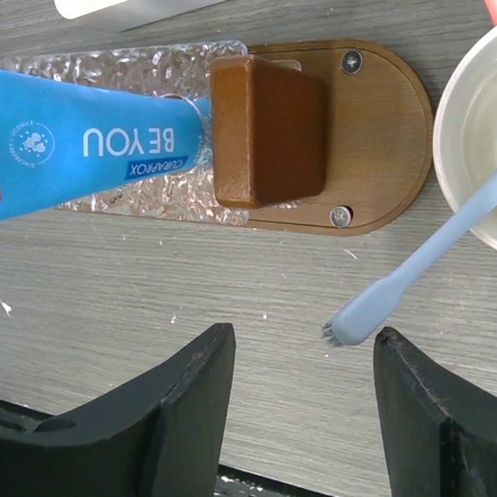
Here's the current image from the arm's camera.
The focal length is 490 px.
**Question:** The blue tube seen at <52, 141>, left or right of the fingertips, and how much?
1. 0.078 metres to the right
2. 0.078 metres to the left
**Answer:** 2

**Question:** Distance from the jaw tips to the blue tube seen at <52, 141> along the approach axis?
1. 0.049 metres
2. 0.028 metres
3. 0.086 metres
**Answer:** 1

